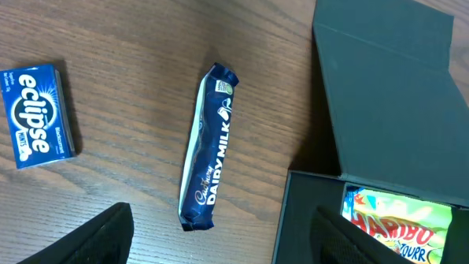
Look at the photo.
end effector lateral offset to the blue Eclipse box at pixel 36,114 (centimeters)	14.0 left
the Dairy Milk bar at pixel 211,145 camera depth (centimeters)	22.3
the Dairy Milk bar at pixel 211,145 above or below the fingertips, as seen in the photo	above
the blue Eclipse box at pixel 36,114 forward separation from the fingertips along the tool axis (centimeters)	10.8
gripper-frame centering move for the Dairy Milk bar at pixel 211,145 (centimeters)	0.6 left, 4.1 down
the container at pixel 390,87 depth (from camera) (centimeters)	26.7
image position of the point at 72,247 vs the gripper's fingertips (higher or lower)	lower
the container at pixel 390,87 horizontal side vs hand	right
